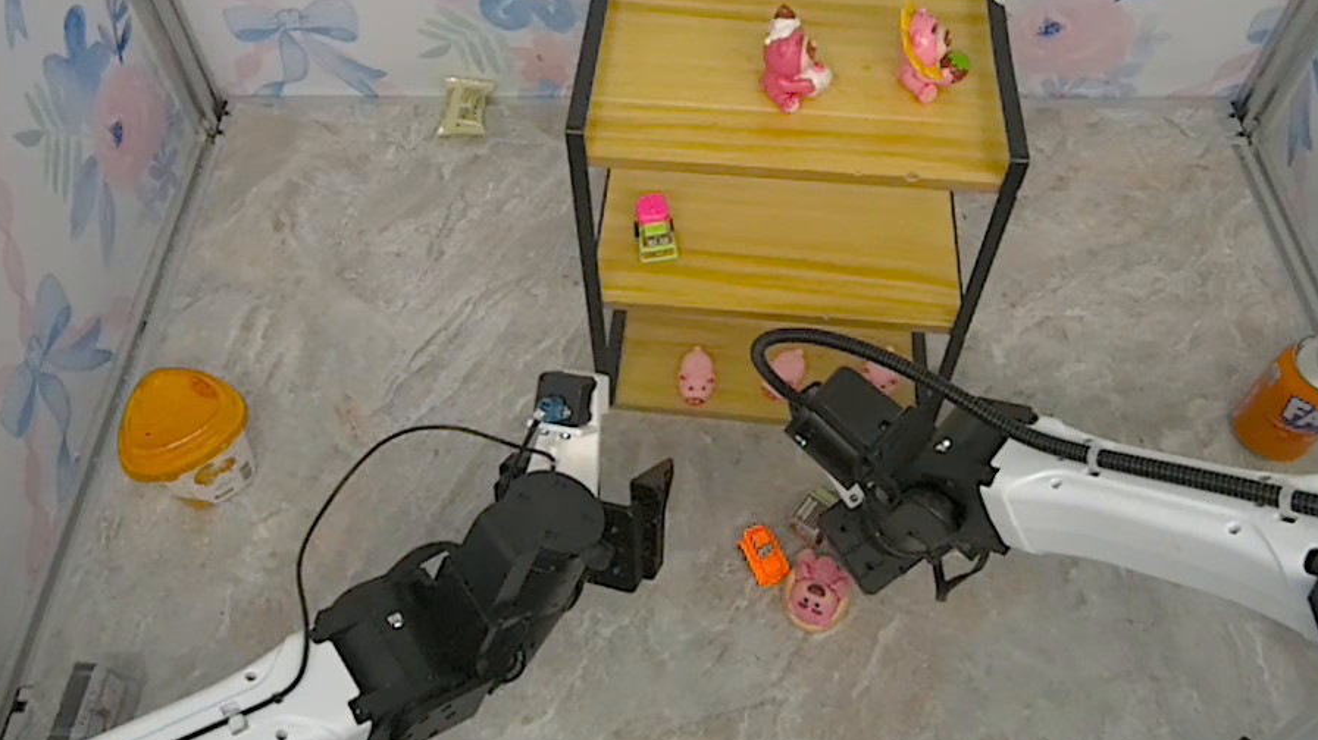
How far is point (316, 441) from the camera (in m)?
0.971
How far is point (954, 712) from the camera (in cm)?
83.2
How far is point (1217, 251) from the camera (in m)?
1.101
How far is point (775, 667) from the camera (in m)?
0.848
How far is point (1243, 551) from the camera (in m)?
0.496
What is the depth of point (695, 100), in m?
0.754
